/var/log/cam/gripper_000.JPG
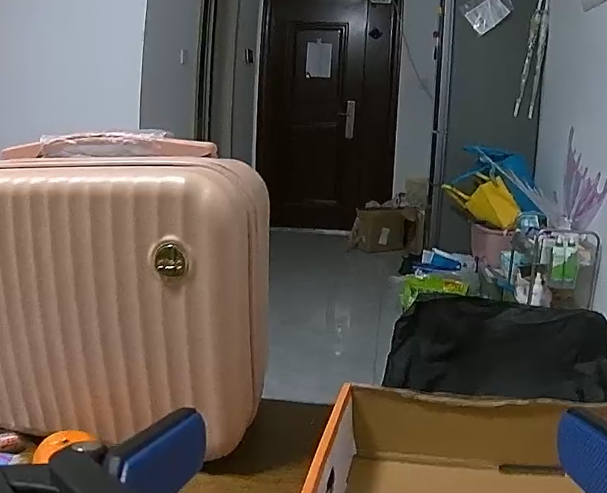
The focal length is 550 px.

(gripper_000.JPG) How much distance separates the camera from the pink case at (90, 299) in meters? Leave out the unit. 0.39
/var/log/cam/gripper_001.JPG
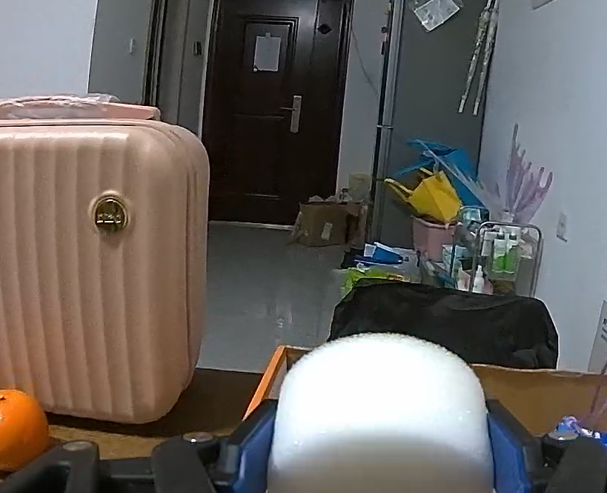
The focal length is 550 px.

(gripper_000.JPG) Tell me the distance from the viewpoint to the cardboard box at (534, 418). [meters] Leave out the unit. 0.40
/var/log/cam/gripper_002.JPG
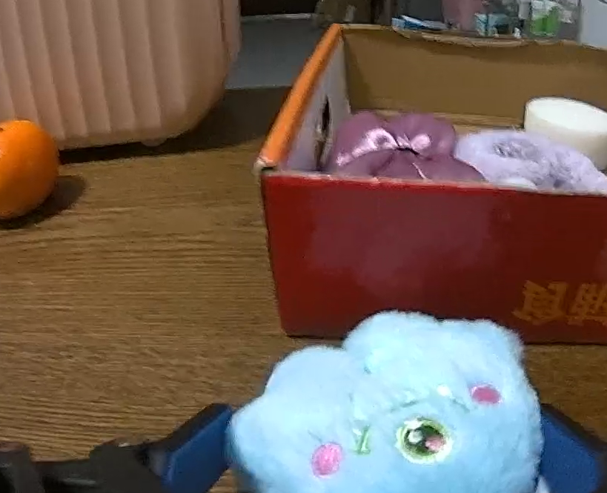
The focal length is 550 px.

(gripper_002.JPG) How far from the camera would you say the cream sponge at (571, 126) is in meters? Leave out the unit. 0.30
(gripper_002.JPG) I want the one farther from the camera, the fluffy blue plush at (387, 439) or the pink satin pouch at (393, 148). pink satin pouch
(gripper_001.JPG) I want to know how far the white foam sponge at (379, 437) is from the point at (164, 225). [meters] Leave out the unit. 0.30
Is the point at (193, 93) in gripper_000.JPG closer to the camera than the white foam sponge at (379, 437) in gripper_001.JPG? Nope.
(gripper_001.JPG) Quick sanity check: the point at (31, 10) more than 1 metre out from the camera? Yep.
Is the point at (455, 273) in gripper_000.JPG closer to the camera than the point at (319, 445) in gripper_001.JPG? Nope.
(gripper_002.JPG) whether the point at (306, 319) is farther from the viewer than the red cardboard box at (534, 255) Yep.
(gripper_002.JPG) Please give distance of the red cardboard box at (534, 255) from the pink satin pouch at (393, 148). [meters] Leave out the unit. 0.07
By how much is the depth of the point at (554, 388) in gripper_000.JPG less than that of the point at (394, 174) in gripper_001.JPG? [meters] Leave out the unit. 1.80
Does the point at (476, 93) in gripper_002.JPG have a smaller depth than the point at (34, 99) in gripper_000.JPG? Yep.
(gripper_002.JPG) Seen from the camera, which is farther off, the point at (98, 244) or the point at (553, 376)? point at (98, 244)
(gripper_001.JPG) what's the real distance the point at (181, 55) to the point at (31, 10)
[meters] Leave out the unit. 1.54
